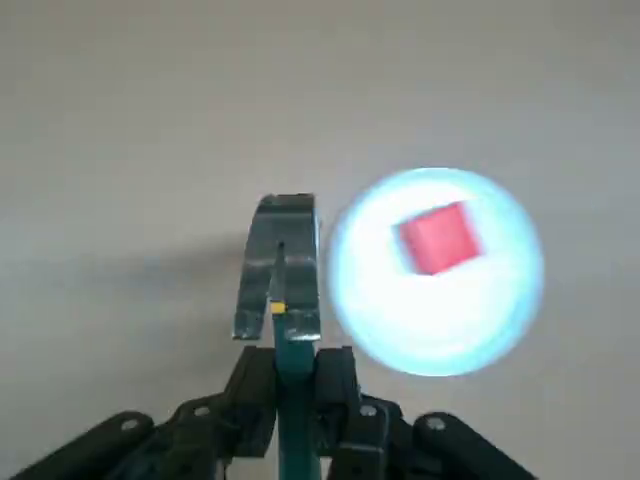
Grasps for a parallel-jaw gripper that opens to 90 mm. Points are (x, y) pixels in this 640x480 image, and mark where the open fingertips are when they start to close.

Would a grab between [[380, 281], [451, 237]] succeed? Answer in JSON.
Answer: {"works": false, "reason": "finger_hits_object"}

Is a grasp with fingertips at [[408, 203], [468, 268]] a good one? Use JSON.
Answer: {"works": true}

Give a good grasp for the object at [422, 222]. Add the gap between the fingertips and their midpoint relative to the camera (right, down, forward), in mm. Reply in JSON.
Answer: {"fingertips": [[424, 198], [450, 277]], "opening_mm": 73, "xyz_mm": [100, -5, 340]}

